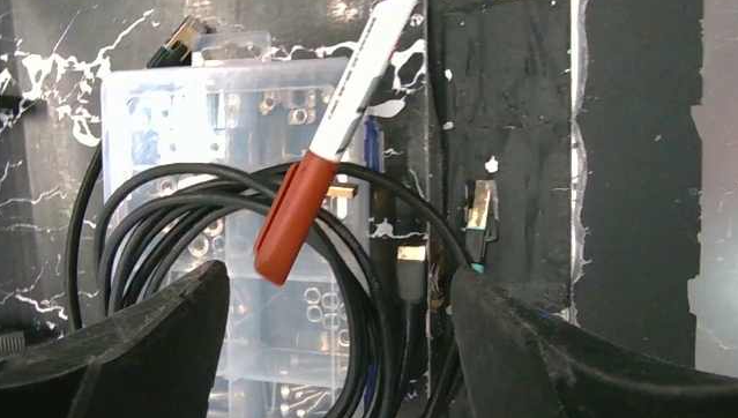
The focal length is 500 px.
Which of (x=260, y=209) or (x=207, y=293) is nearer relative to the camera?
(x=207, y=293)

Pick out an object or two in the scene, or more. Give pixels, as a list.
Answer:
- clear plastic box [246, 139]

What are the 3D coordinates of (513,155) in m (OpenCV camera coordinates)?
(0.072, -0.027, 0.255)

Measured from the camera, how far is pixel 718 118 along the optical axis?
236 millimetres

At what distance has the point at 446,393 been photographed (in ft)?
0.739

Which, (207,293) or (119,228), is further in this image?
(119,228)

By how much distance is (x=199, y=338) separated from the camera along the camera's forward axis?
0.113m

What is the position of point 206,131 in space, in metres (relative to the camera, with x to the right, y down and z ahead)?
(-0.085, -0.040, 0.255)

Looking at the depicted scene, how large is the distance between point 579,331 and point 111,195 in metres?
0.215

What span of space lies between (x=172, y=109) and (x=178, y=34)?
0.181ft

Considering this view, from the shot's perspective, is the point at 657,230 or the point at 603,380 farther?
the point at 657,230

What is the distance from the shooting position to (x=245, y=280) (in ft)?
0.784

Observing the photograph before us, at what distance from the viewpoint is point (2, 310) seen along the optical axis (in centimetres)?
31.5

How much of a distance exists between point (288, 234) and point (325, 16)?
0.162m

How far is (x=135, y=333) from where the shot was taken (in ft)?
0.283

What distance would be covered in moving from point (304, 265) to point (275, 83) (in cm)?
8.5

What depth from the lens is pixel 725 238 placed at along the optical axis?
0.781 feet

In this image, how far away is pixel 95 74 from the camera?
292 mm
